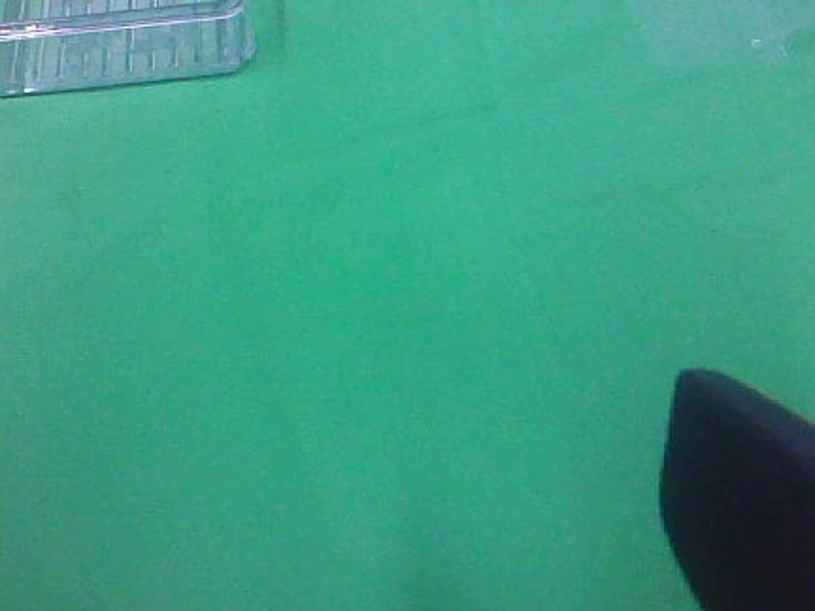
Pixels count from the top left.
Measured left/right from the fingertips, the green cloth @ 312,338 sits 0.8 cm to the right.
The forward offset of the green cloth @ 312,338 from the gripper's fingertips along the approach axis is 21.6 cm.
